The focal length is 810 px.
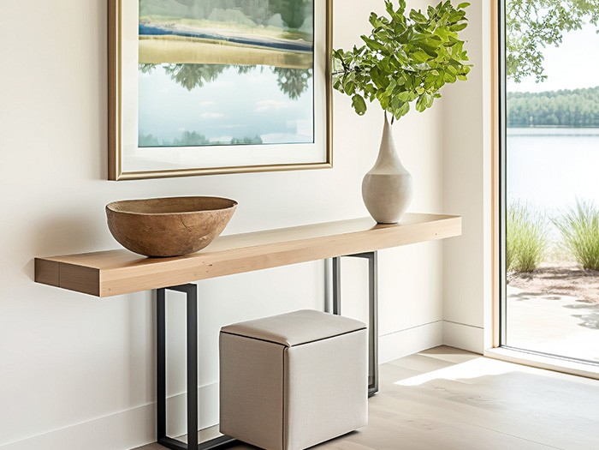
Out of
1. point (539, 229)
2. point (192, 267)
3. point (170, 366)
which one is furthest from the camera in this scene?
point (539, 229)

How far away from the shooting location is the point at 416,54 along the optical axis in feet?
11.4

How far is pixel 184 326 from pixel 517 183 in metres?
2.06

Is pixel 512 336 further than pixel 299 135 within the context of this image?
Yes

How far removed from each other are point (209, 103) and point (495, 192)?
6.15ft

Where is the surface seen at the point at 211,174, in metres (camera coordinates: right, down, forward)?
(-0.35, -0.20, 3.27)

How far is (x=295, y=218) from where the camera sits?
3678 mm

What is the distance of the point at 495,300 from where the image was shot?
176 inches

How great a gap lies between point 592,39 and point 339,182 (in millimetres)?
1447

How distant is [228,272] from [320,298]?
1114 millimetres

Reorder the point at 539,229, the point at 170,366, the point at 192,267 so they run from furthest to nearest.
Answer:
the point at 539,229 > the point at 170,366 > the point at 192,267

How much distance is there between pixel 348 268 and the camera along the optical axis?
13.2ft

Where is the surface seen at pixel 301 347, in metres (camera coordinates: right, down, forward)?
(0.01, 0.45, 3.00)

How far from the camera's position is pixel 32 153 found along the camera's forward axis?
2.75m

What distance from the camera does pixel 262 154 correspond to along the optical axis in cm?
347

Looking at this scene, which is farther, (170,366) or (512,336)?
(512,336)

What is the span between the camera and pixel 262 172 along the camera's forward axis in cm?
350

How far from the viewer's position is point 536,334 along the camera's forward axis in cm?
432

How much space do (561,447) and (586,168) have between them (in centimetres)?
155

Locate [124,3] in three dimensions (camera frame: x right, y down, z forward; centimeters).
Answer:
(-63, -80, 291)

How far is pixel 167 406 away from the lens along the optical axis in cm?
322

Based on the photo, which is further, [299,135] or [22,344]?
[299,135]

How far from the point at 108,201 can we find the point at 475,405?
1.83 m
